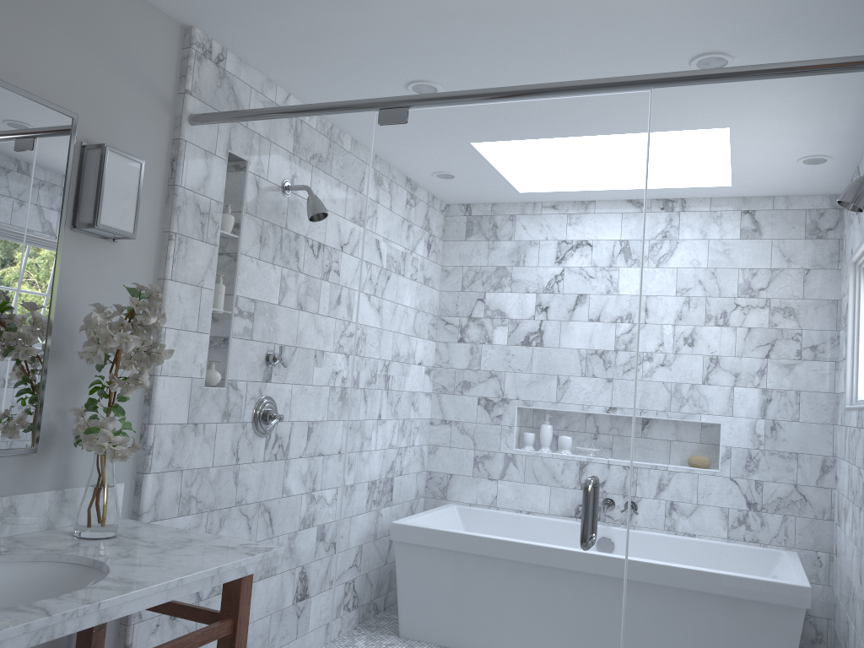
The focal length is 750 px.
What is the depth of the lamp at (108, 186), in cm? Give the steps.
Opposite edges: (112, 147), (101, 237)
True size ~ 27.6 cm
Size in pixels = sqrt((112 - 101)**2 + (237 - 147)**2) = 91 px
Distance from the camera = focal length * true size / size in pixels = 750 * 27.6 / 91 = 227.5 cm
